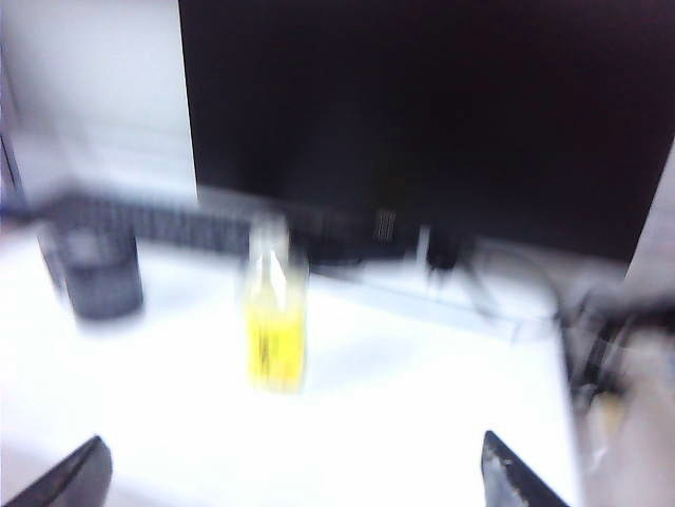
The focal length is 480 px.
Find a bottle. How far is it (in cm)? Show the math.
Location: (275, 287)
Opposite edges: (243, 302), (305, 304)
Size in pixels = √((305 - 243)² + (304 - 302)²) = 62 px
True size ≈ 5.1 cm
Depth = focal length · true size / size in pixels = 480 · 5.1 / 62 = 39.5 cm
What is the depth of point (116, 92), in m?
0.762
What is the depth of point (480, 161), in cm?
51.7
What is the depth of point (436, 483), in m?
0.379
